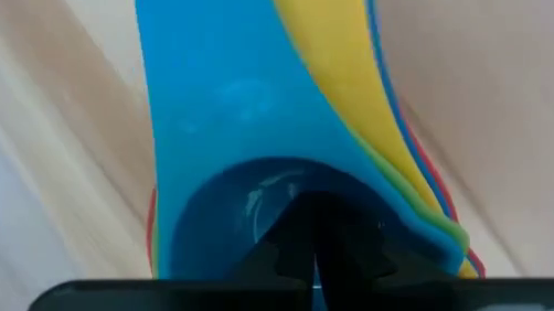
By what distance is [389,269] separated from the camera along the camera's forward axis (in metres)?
0.061

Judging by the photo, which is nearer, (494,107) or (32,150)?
(494,107)

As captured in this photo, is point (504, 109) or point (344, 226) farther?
point (504, 109)

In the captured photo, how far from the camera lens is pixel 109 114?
0.522 ft

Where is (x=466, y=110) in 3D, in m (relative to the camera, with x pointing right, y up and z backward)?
(0.070, 0.016, -0.130)

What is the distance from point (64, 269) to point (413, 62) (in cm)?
18.7

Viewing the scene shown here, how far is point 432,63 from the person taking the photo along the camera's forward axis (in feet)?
0.426

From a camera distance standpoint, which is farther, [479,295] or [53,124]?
[53,124]

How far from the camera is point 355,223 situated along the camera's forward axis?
0.081m

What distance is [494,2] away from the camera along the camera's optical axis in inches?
4.82

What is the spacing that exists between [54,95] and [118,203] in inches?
2.27

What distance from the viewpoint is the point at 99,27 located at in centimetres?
15.3

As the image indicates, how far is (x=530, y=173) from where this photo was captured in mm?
130

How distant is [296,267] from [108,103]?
0.430 feet

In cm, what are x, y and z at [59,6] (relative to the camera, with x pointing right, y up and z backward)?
(-9.6, 6.6, -15.5)

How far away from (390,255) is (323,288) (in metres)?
0.031

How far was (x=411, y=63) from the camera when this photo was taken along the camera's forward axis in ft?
0.431

